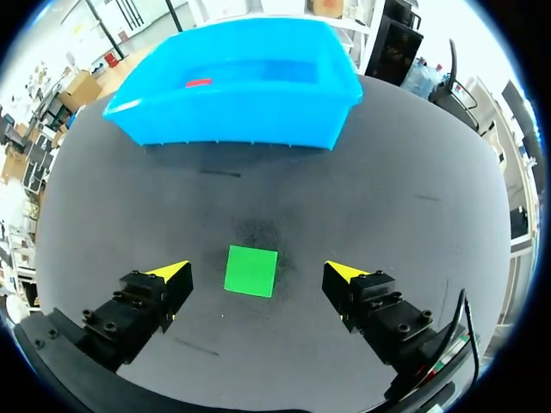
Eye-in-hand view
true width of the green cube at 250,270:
1.2 inches.
